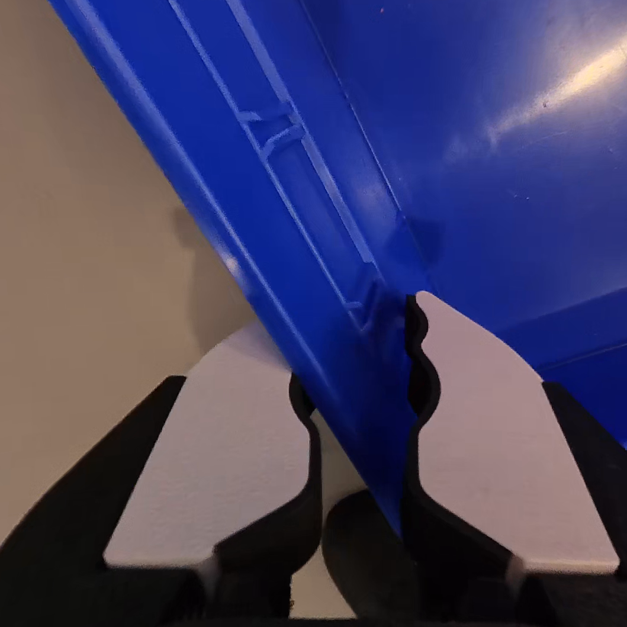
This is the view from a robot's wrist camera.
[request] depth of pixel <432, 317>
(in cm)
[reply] ~11.1 cm
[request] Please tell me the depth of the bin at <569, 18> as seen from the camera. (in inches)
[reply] ~5.4 in
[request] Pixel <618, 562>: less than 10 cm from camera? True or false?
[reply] True
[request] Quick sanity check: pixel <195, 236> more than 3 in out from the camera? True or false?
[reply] True
